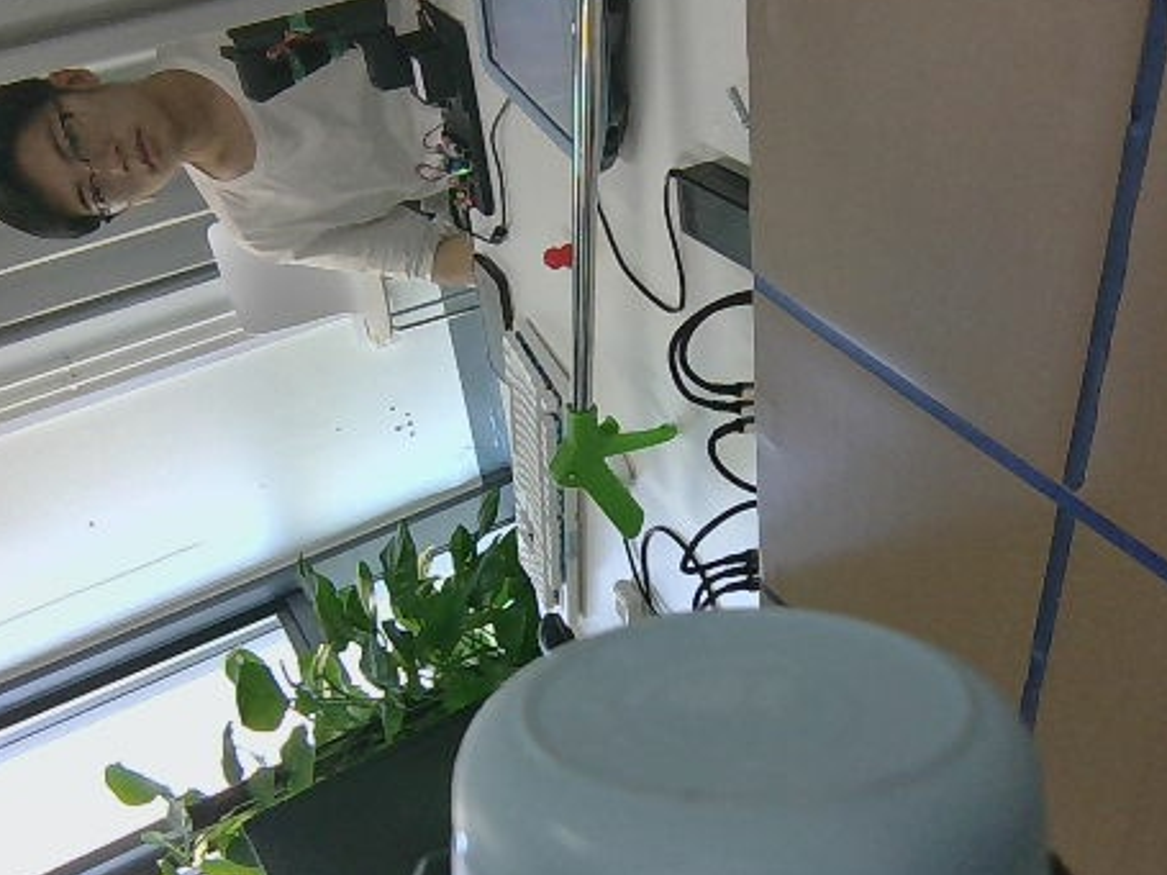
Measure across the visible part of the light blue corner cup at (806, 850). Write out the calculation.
Physical size ~ 5.3 cm
Edges: (455, 850), (1045, 850)
Apparent size = 1045 - 455 = 590 px
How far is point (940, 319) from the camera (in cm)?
54.4
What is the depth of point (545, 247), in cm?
114.5
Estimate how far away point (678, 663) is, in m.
0.120
